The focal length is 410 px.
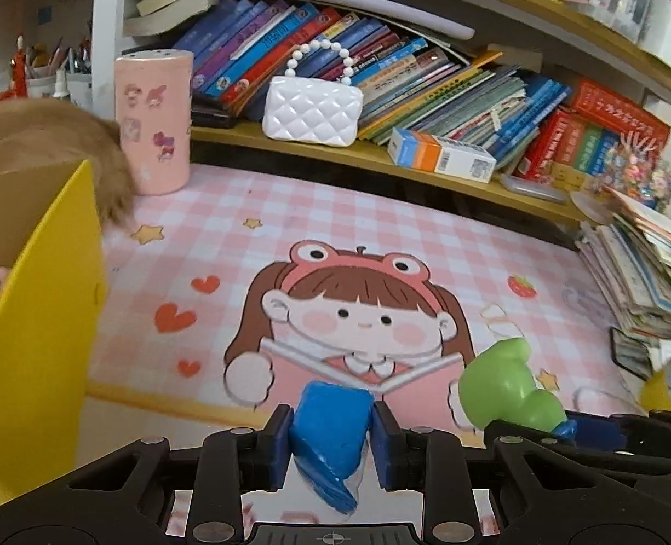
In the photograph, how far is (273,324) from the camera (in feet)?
1.039

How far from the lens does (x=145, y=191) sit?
1.425 ft

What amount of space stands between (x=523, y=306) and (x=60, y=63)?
2.959ft

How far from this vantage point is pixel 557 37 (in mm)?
494

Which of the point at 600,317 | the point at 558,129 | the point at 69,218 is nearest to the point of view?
the point at 69,218

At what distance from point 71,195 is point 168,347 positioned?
130mm

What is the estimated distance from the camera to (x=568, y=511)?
0.056 meters

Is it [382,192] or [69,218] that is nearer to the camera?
[69,218]

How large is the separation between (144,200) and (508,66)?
1.777ft

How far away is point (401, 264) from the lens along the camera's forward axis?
16.53 inches

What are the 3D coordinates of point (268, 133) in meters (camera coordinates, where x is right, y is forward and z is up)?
(-0.088, 0.515, 0.185)

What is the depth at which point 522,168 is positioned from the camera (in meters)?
0.599

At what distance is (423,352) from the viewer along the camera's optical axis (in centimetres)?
32.4

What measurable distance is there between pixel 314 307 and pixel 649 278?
15.22 inches

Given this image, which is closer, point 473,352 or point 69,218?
point 69,218

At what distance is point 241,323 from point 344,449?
212mm

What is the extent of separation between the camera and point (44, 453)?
0.487 feet

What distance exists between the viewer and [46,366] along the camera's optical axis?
16.8cm

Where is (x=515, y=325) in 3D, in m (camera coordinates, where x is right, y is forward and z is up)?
(0.179, 0.377, -0.050)

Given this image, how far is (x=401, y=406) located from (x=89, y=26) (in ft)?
2.776

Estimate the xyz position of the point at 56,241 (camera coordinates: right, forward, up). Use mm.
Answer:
(-157, 193, 21)

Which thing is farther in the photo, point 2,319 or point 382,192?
point 382,192

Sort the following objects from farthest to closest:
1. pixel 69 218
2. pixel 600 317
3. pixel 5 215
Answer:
pixel 600 317 > pixel 5 215 > pixel 69 218
